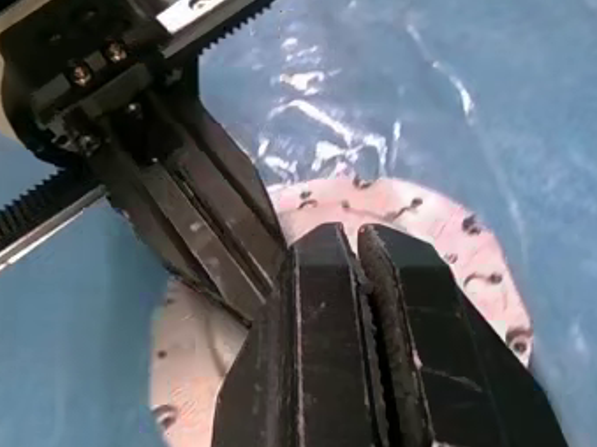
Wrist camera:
* **the point at (495, 178) depth value:** 9.1 in.
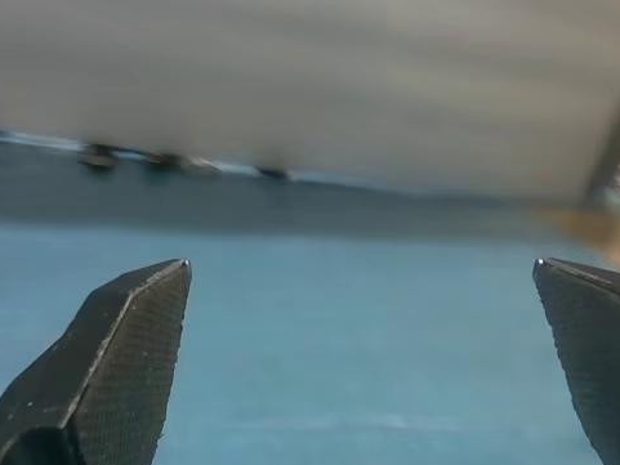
* **the point at (607, 171) depth value:** 32.8 in.
